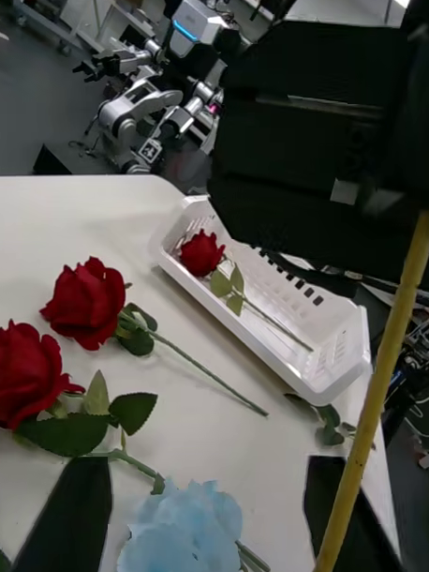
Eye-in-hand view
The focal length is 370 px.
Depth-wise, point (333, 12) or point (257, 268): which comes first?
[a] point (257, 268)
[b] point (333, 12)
a
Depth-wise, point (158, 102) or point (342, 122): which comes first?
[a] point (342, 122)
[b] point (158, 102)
a
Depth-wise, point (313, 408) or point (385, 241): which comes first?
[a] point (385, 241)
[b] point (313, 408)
a
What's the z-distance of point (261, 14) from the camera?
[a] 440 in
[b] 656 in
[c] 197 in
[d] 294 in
c
